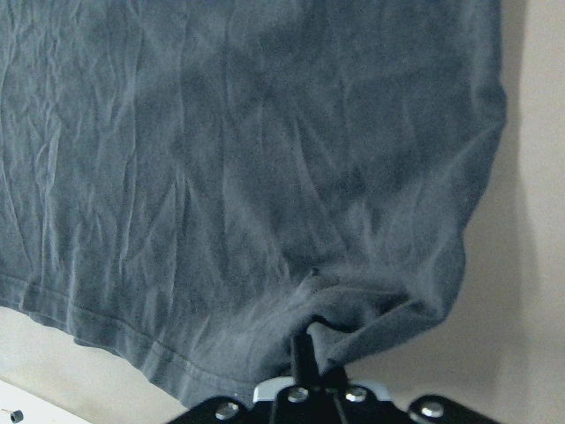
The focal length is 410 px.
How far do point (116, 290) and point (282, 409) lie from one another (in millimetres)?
182

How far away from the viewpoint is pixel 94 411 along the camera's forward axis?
0.28m

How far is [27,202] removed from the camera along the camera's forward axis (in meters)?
0.28

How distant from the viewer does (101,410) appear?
275 millimetres

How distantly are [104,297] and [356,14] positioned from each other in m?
0.22

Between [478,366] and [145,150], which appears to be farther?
[145,150]

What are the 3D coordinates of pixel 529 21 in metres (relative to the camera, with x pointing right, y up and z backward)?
(0.083, 0.064, -0.137)

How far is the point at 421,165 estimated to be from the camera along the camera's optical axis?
161 millimetres

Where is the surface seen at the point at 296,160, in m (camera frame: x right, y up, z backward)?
(0.006, 0.023, -0.185)

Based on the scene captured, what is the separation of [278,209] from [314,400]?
9.9cm

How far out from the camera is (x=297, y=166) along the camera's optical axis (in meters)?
0.18

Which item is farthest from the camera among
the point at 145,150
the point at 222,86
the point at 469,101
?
the point at 145,150

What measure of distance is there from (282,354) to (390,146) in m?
0.10

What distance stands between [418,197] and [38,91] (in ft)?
0.81

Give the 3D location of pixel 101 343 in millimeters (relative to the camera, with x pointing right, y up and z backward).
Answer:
(-117, -85, -262)

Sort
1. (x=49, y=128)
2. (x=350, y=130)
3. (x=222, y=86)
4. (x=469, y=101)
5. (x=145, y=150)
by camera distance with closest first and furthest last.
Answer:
(x=469, y=101), (x=350, y=130), (x=222, y=86), (x=145, y=150), (x=49, y=128)

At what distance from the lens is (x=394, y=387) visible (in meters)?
0.17

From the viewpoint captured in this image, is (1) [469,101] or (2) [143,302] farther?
(2) [143,302]

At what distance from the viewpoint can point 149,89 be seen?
0.22 meters

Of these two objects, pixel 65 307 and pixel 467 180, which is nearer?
pixel 467 180

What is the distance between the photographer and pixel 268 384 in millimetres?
119

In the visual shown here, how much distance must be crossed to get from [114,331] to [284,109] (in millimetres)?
178

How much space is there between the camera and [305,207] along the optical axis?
18.6 cm
